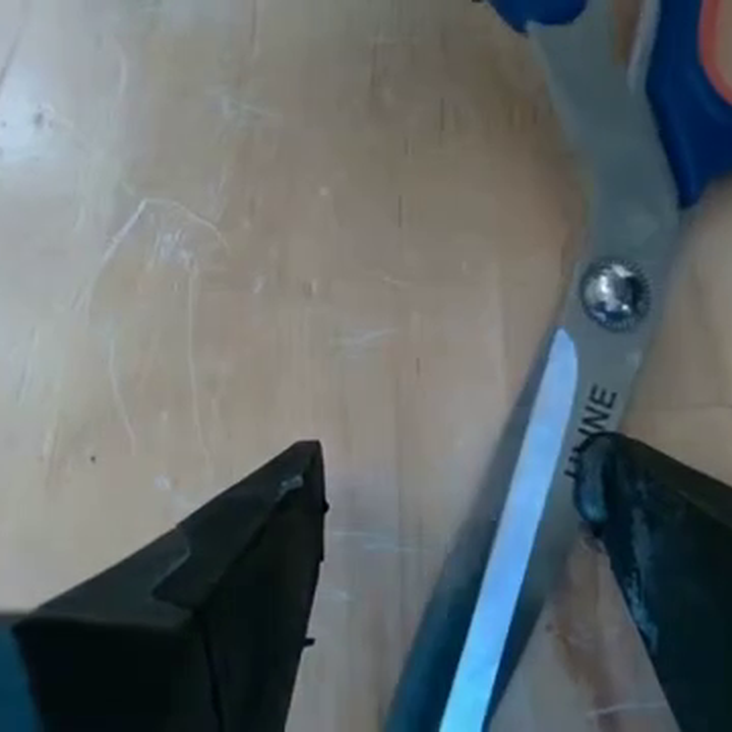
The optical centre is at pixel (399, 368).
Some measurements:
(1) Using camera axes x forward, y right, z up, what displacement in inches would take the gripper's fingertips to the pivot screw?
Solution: (-0.3, 0.9, 1.1)
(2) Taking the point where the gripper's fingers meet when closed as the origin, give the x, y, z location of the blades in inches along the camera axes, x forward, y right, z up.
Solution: (-0.4, 0.5, 0.1)
